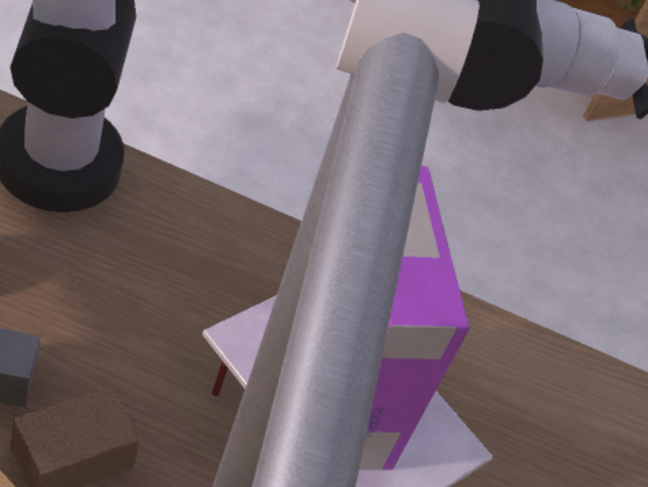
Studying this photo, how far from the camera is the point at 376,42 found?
703 mm

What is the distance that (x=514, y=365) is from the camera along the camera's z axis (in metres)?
1.31

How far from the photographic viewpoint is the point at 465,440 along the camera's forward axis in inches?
44.85

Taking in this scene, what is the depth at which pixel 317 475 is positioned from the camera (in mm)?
570

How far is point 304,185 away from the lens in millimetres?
2254

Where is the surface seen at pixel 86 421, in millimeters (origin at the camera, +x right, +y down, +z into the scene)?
(-196, 146, 1099)

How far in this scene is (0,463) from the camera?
1.11 meters

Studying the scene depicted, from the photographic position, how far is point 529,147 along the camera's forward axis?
8.043ft

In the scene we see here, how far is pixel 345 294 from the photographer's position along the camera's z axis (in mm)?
616
